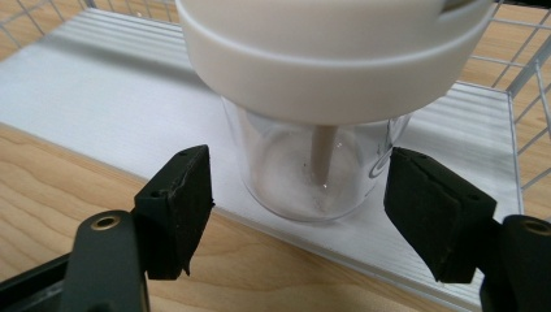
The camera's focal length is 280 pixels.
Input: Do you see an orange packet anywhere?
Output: no
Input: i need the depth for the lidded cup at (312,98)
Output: 2.4 inches
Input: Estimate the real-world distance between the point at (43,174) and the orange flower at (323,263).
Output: not in view
